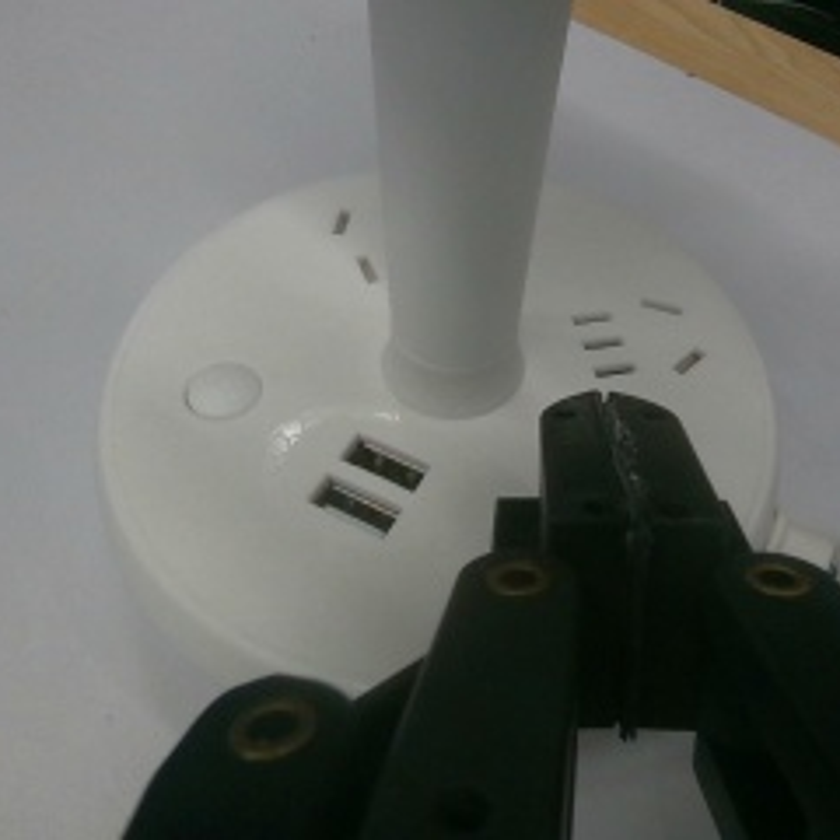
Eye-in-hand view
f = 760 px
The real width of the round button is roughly 1 cm.
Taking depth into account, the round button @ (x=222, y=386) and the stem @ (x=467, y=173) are 6 cm apart.
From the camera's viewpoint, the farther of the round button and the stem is the round button.
